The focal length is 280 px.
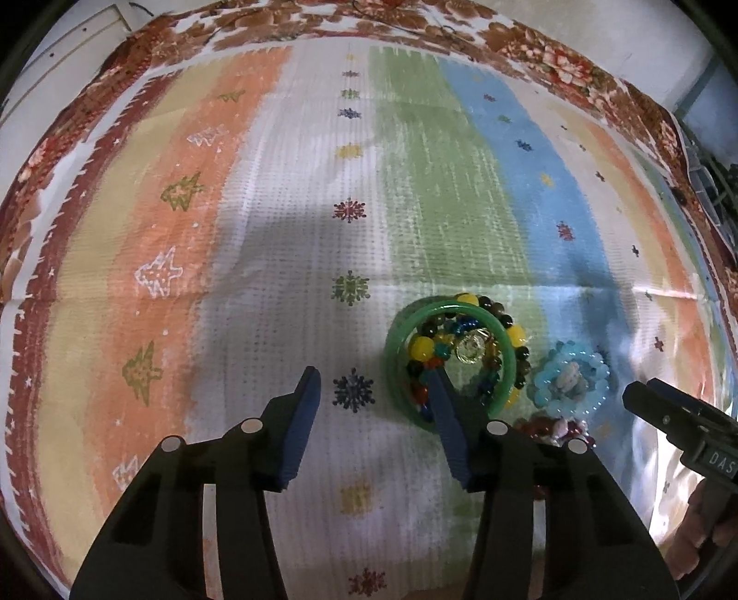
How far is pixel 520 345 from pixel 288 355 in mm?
139

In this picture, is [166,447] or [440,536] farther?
[440,536]

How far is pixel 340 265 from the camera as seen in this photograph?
0.545ft

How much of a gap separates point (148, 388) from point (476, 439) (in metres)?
0.168

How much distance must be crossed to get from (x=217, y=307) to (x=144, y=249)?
3.29 inches

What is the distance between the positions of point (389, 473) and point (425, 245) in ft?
0.454

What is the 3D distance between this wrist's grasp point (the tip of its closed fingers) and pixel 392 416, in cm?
2.7

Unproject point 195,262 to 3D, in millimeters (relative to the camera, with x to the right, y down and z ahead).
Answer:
(-113, -27, 153)

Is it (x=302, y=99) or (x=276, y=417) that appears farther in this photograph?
(x=302, y=99)

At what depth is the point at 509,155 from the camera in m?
0.234

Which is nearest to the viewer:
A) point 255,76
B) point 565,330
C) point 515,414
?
point 515,414

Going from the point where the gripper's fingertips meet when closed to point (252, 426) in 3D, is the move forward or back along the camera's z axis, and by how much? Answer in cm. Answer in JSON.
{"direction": "back", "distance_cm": 5.4}

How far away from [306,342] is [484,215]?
0.513 feet

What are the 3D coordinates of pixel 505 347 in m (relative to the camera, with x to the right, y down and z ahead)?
(0.079, 0.026, 0.157)

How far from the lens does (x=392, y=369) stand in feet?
0.488

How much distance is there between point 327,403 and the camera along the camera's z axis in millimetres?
137

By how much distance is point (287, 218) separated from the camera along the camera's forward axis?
0.173 meters

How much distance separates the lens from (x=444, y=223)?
18.9 cm

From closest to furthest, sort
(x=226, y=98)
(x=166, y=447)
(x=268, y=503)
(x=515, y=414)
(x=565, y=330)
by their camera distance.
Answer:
1. (x=166, y=447)
2. (x=268, y=503)
3. (x=515, y=414)
4. (x=565, y=330)
5. (x=226, y=98)

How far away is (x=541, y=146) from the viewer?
0.844 feet

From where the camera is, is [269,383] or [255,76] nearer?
[269,383]

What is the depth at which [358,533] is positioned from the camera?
11.3cm

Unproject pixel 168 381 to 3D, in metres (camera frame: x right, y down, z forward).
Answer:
(-0.116, 0.043, 0.125)

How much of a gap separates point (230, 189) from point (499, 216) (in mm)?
204

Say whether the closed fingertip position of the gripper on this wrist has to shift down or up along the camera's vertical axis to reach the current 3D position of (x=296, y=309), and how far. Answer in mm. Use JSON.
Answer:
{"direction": "up", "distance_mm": 32}

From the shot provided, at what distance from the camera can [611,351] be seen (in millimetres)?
174

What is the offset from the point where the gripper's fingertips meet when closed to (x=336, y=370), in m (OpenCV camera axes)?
(-0.019, -0.001, 0.014)
